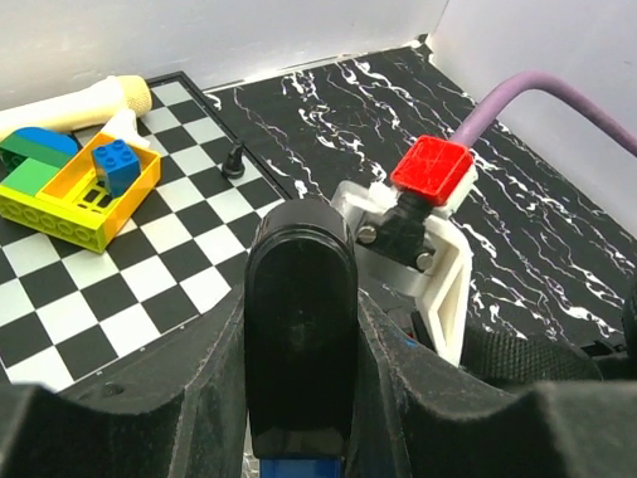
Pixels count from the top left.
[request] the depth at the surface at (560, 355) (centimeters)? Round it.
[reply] 18 cm from the camera.
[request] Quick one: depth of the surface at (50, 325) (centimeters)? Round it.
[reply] 38 cm from the camera.
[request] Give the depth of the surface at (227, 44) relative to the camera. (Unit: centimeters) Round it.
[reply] About 61 cm.
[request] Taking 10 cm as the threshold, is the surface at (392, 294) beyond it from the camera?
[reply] Yes.
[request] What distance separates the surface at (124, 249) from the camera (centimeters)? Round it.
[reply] Roughly 44 cm.
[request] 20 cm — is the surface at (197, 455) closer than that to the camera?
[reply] Yes.
